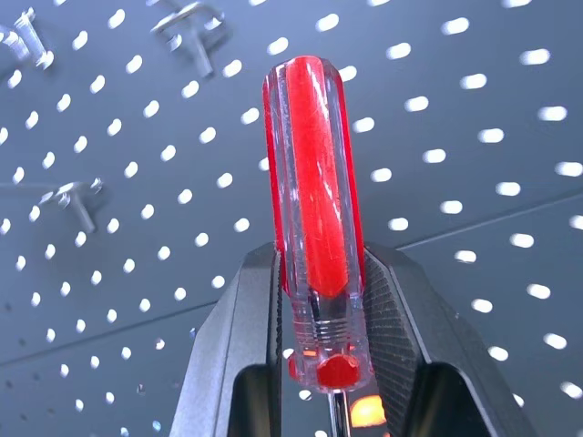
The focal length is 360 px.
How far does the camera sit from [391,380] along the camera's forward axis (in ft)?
0.233

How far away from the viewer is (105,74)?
19.3 cm

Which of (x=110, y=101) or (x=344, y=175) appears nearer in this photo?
(x=344, y=175)

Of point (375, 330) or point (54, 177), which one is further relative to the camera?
point (54, 177)

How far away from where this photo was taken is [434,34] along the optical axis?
151 mm

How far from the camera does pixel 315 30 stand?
0.163 m

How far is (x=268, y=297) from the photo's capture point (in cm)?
7.1

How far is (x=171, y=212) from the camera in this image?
0.642ft

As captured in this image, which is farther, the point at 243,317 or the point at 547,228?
the point at 547,228

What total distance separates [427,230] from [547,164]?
0.181ft

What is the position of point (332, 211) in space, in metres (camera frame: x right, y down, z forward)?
(0.010, -0.002, 0.088)

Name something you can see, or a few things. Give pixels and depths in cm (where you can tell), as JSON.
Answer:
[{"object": "pegboard", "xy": [474, 137], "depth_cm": 15.4}, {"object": "clear-cased red-handled screwdriver", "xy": [314, 200]}]

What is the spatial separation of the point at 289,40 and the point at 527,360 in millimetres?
181

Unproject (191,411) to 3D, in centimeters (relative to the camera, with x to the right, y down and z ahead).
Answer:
(-1.5, 2.9, 5.4)

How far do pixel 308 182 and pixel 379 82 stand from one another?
0.095m

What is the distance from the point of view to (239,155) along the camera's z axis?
182 mm

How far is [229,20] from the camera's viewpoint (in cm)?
17.1

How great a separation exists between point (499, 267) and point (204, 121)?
0.156 metres
